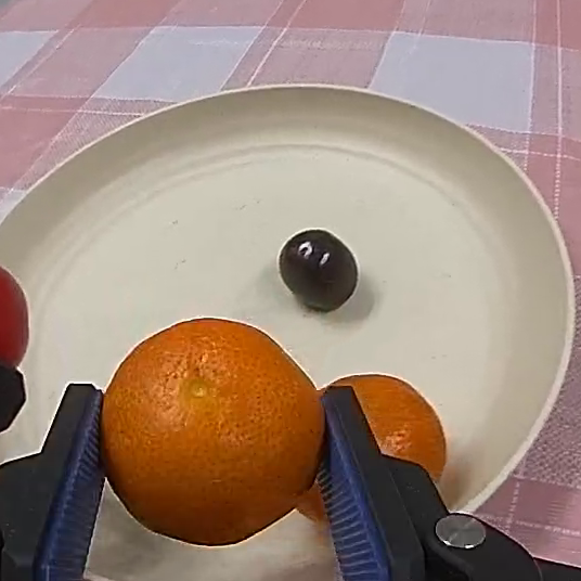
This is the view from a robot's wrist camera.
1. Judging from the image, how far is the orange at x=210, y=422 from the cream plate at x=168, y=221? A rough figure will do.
0.16 metres
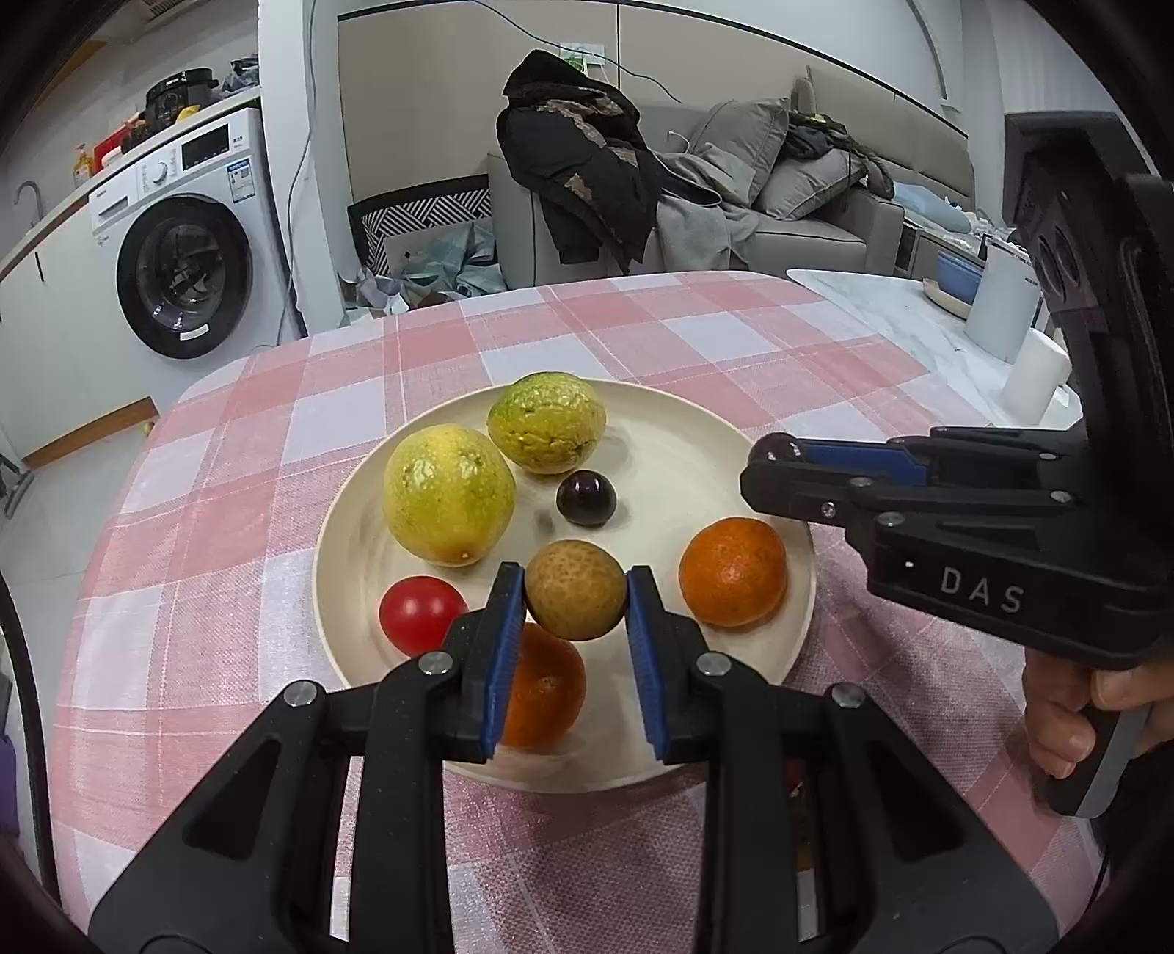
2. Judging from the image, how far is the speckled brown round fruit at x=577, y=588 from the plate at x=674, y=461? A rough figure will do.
0.13 metres
